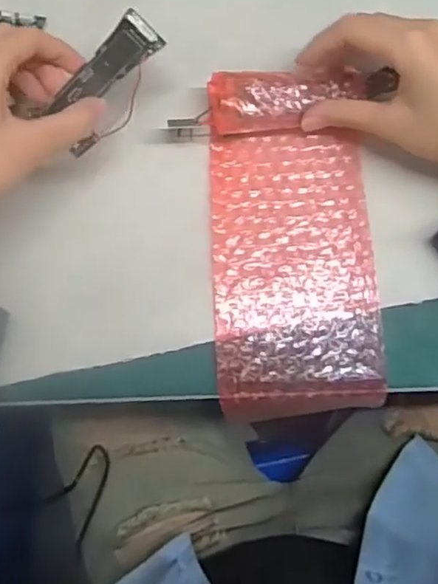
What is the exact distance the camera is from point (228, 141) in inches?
14.34

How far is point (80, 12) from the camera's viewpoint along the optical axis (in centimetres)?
37.6

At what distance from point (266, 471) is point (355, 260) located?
37.0cm

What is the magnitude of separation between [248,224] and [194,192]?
0.131 feet

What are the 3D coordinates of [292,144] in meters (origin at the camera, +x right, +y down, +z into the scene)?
(0.047, -0.094, 0.363)

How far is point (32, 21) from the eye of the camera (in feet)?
1.216

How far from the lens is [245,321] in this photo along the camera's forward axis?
34.6 cm

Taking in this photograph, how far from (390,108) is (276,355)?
0.153 m

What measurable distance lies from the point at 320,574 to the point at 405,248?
272 mm

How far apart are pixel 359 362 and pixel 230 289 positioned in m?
0.083

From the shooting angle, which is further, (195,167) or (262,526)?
(262,526)

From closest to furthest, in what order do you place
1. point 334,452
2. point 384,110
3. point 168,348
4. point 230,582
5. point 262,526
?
point 384,110, point 168,348, point 230,582, point 262,526, point 334,452

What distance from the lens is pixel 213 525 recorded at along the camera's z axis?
1.841ft

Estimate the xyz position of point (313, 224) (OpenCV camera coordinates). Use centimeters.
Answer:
(5.7, -4.1, 35.1)

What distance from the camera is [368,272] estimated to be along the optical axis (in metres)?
0.342

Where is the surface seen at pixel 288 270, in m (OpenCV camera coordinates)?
(0.041, -0.014, 0.347)

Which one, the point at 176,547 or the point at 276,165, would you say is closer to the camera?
the point at 276,165

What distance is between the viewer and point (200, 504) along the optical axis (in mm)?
586

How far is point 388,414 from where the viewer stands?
1.956 ft

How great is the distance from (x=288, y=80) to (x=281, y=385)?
179 millimetres

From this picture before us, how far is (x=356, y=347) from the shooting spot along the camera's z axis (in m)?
0.341

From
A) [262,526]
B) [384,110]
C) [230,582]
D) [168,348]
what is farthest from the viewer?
[262,526]
